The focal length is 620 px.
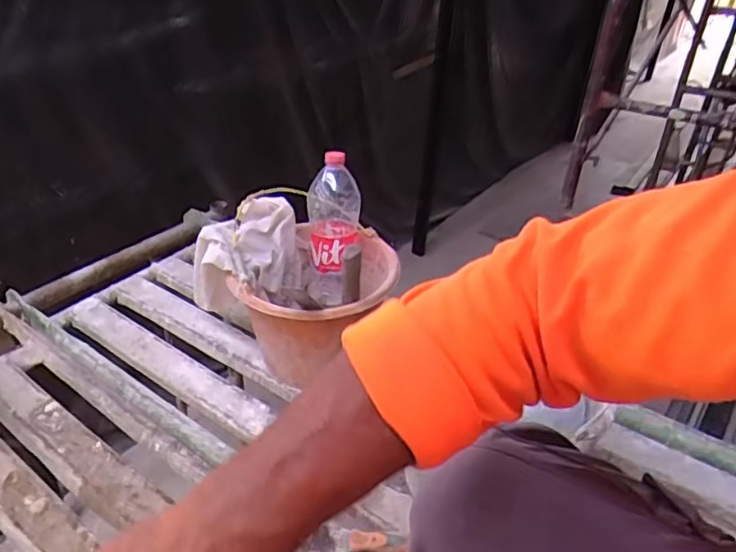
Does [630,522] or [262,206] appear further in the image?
[262,206]

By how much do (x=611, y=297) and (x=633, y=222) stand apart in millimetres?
37

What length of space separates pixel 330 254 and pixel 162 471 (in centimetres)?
42.8

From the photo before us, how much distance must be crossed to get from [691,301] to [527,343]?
0.269 ft

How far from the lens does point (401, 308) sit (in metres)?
0.349

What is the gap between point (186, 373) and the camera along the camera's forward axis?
3.457ft

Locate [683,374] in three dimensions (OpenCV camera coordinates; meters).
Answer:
(0.139, 0.044, 0.284)

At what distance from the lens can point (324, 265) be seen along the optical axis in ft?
3.414

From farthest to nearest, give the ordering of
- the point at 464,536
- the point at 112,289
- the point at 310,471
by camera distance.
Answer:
the point at 112,289, the point at 464,536, the point at 310,471

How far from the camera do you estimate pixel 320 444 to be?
12.65 inches

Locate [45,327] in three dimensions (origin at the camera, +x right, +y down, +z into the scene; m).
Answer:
(-0.625, 0.100, 1.154)

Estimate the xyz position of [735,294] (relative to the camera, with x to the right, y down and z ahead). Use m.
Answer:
(0.146, 0.008, 0.260)

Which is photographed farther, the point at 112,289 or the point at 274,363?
the point at 112,289

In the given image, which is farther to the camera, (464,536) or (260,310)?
(260,310)

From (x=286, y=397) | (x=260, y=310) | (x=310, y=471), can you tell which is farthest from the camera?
(x=286, y=397)

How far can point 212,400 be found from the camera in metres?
1.008

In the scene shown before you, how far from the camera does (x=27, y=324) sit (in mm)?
1164

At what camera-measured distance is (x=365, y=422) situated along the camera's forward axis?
325 mm

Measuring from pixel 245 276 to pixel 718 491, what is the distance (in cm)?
73.1

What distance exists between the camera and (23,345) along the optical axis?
1.096 meters

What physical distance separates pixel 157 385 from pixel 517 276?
2.867ft

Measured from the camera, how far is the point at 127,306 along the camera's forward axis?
1250mm
